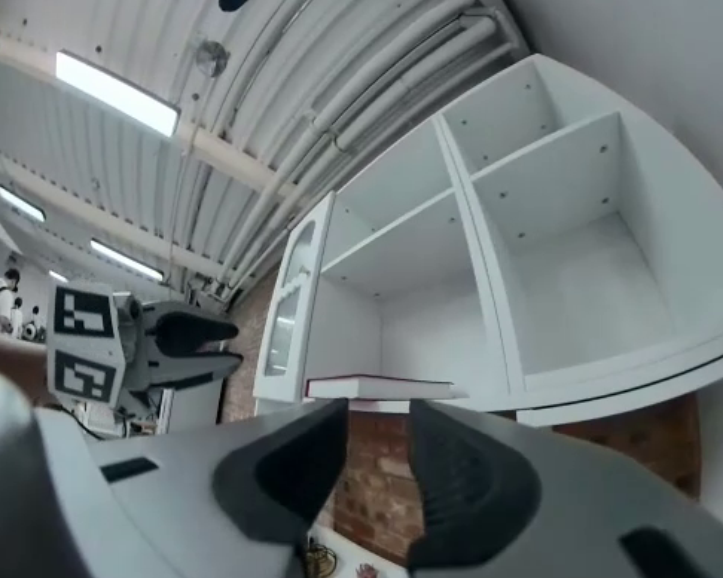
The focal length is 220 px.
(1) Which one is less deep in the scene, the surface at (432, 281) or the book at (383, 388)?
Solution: The book at (383, 388).
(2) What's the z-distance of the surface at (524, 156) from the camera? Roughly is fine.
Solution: 25 centimeters.
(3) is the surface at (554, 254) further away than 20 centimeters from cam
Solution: Yes.
